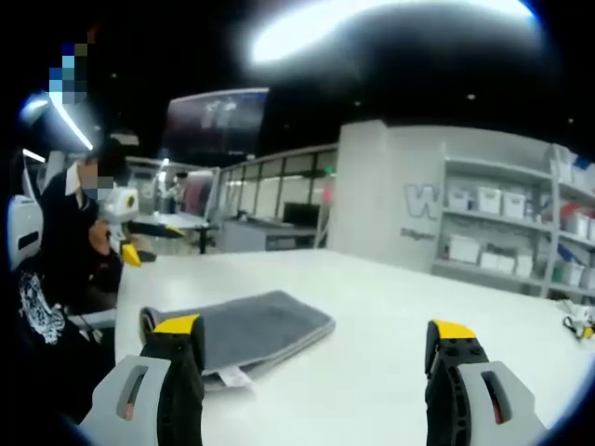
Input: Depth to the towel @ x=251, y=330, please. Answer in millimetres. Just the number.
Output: 279
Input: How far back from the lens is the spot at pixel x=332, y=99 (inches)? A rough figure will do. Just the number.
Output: 104
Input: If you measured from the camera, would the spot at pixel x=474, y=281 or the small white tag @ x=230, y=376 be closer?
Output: small white tag @ x=230, y=376
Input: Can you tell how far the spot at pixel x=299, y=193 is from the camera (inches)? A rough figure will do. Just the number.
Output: 169
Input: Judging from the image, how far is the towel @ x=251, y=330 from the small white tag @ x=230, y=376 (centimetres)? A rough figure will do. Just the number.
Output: 11
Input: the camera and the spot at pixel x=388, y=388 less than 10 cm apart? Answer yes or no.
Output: No.
